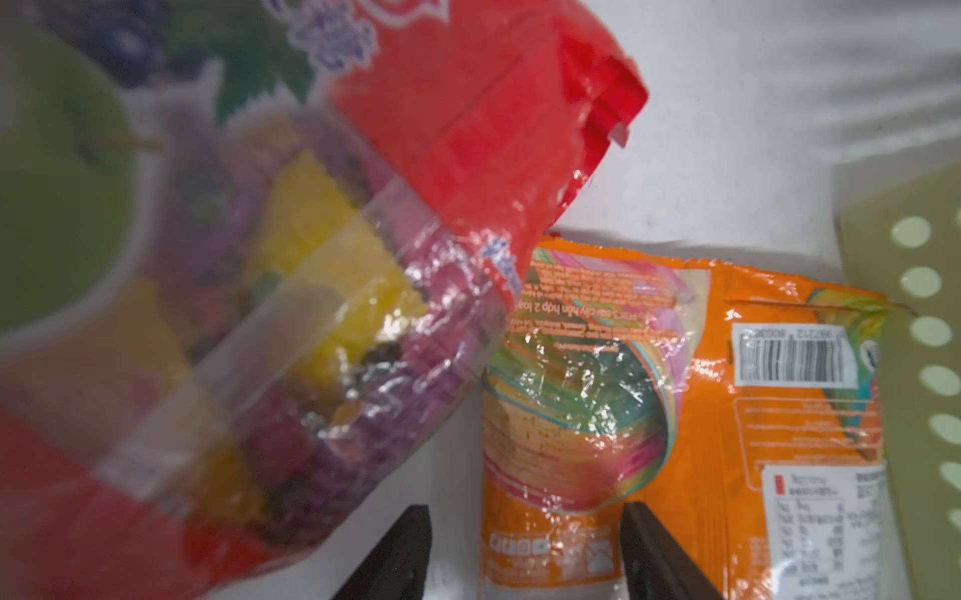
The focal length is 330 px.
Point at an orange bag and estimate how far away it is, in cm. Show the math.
Location: (756, 423)
Opposite edges: (484, 417), (880, 430)
Apparent size = sqrt((880 - 484)**2 + (430 - 417)**2) = 396 px
Actual size ~ 11.9 cm
Distance = focal length * actual size / apparent size = 330 * 11.9 / 396 = 9.9 cm
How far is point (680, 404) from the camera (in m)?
0.10
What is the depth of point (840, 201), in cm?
12.8
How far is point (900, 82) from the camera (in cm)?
13.5
